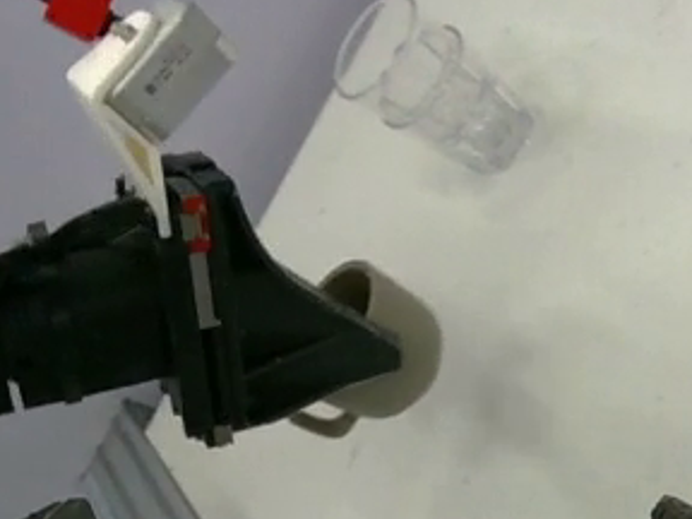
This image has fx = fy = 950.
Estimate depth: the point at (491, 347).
Around 503 mm
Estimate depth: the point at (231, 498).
Around 638 mm
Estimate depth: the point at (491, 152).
Around 556 mm
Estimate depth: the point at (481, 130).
Around 543 mm
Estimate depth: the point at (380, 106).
Around 527 mm
